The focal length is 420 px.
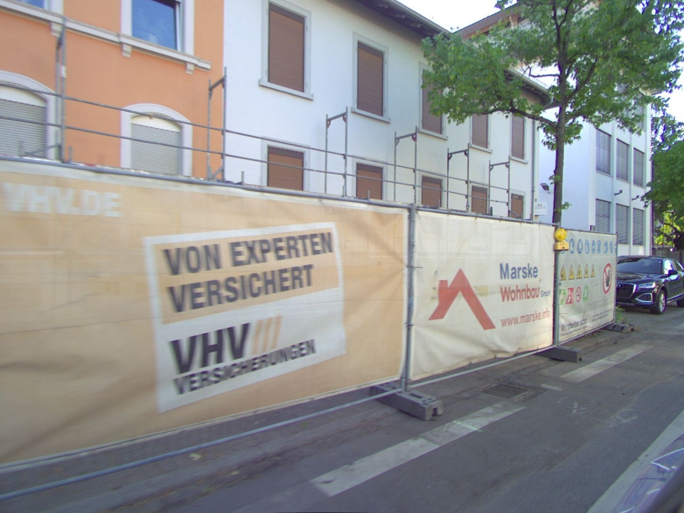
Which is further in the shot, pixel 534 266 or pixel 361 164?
pixel 361 164

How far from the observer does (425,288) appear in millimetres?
4483

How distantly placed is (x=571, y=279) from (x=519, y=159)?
1178 cm

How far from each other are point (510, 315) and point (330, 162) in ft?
22.0

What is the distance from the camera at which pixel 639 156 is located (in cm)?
2810

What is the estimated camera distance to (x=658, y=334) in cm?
829

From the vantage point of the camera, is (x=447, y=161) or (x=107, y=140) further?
(x=447, y=161)

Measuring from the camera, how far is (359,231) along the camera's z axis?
3.87m

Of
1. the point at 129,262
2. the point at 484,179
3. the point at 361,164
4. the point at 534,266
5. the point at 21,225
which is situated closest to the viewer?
the point at 21,225

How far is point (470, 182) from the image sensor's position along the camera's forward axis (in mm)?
13283

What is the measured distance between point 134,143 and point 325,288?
20.8 feet

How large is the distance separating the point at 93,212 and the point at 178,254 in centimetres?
55

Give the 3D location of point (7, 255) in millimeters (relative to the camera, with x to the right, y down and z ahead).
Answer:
(-1799, -2, 2208)

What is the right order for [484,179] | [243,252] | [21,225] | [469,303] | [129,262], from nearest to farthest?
[21,225], [129,262], [243,252], [469,303], [484,179]

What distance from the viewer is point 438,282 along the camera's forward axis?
4.65 meters

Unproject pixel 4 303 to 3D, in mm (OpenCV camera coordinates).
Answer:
(-1796, 243, 2184)

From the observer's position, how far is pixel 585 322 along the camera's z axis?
7604 mm

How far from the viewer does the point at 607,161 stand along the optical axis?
956 inches

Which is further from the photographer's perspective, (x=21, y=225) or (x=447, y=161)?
(x=447, y=161)

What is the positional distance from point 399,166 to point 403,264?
8854mm

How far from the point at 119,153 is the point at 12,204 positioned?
20.1ft

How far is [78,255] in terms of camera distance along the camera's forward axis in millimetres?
2398

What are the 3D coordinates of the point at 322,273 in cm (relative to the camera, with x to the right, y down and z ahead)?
(-16, 14, 353)
